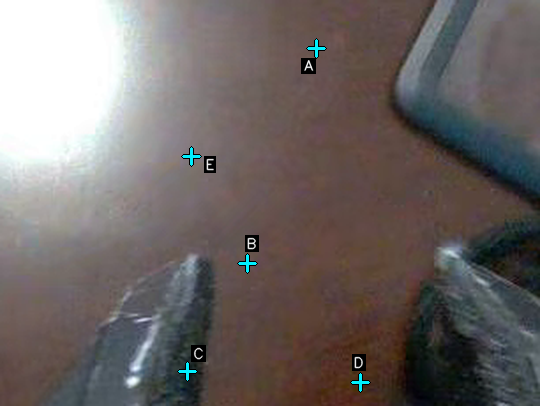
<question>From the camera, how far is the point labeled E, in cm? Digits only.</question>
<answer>13.0</answer>
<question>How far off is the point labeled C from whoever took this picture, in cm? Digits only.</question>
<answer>8.8</answer>
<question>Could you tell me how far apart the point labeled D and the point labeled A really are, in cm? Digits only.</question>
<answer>6.5</answer>
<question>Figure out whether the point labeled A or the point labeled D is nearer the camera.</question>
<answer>point labeled D</answer>
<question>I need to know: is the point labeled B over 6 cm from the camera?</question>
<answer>Yes</answer>
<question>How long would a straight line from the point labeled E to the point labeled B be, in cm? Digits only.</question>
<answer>2.2</answer>
